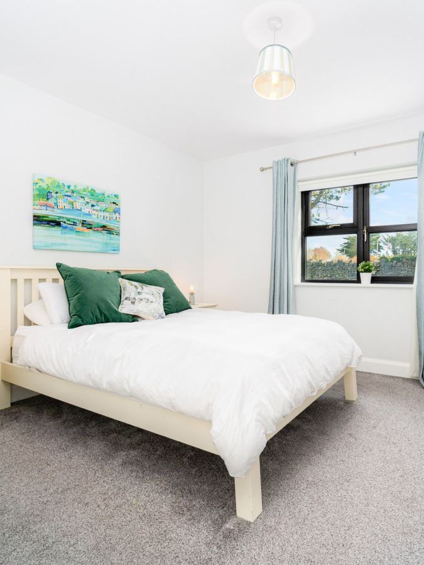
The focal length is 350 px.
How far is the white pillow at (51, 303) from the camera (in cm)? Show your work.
Endpoints: (50, 282), (60, 324)
Actual size ≈ 32.7 cm
Apparent size = sqrt((60 - 50)^2 + (324 - 282)^2) = 43 px
Distance = focal length * actual size / apparent size = 350 * 32.7 / 43 = 266.2 cm
